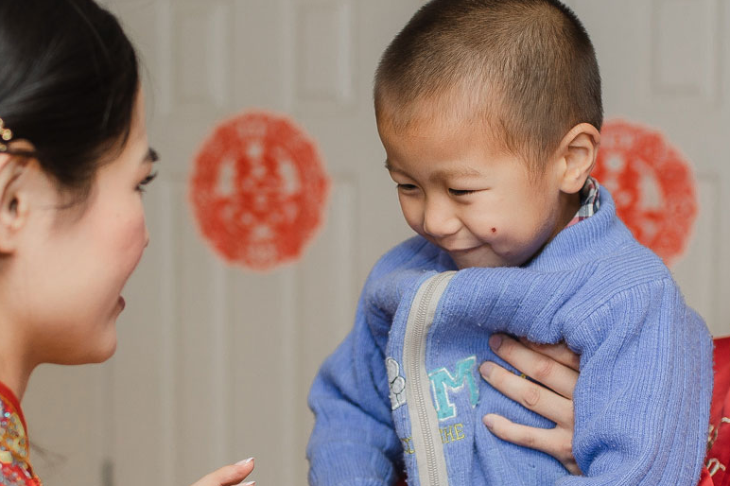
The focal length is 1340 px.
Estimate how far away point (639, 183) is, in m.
2.967
